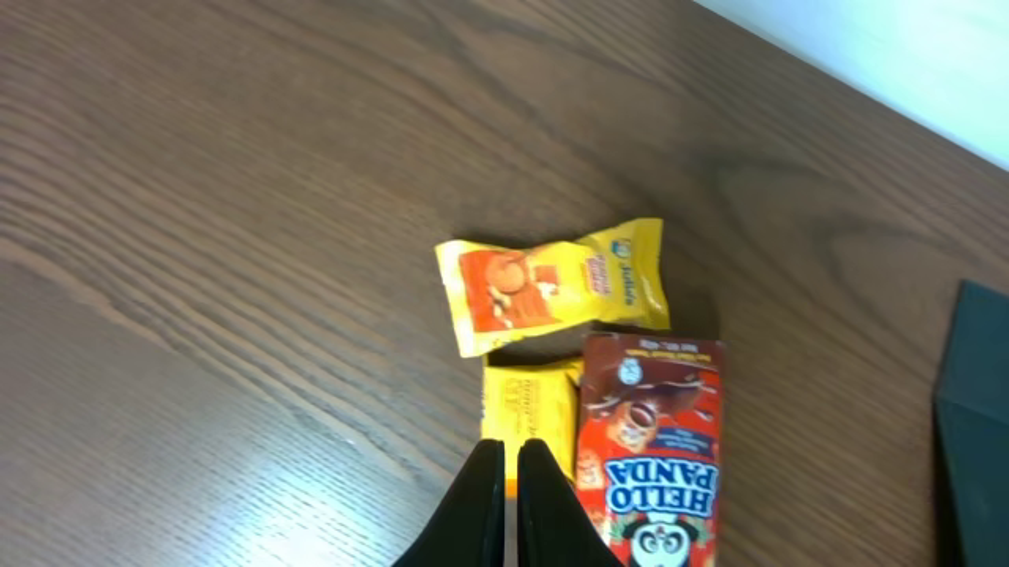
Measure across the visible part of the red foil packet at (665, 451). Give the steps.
Actual size ≈ 7.3 cm
Opposite edges: (577, 447), (718, 454)
Apparent size = √((718 - 577)² + (454 - 447)²) = 141 px
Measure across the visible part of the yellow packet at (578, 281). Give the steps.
Actual size ≈ 11.9 cm
Opposite edges: (449, 300), (658, 270)
Apparent size = √((658 - 449)² + (300 - 270)²) = 211 px
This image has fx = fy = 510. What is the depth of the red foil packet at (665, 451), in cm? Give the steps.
Distance = focal length × actual size / apparent size = 510 × 7.3 / 141 = 26.4 cm
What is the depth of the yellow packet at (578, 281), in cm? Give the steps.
Distance = focal length × actual size / apparent size = 510 × 11.9 / 211 = 28.8 cm
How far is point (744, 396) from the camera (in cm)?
30.8
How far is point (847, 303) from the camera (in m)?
0.318
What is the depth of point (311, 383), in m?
0.294
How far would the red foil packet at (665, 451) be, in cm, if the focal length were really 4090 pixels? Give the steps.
Distance = focal length × actual size / apparent size = 4090 × 7.3 / 141 = 211.8 cm
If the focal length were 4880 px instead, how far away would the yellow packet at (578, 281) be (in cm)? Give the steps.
Distance = focal length × actual size / apparent size = 4880 × 11.9 / 211 = 275.2 cm
